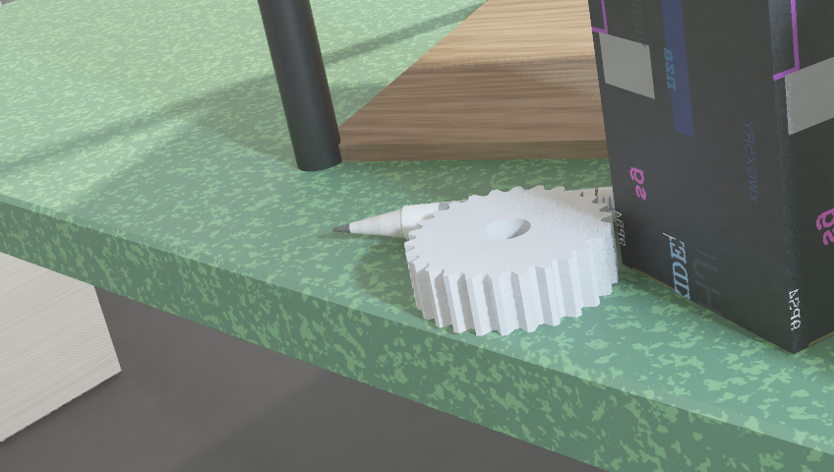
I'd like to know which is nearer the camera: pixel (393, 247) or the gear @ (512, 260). The gear @ (512, 260)
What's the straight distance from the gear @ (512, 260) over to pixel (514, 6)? 0.289 metres
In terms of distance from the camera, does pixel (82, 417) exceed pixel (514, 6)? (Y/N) Y
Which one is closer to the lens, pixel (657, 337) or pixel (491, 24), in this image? Pixel (657, 337)
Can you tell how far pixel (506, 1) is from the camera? 0.602 metres
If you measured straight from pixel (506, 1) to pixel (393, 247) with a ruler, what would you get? 0.248 metres
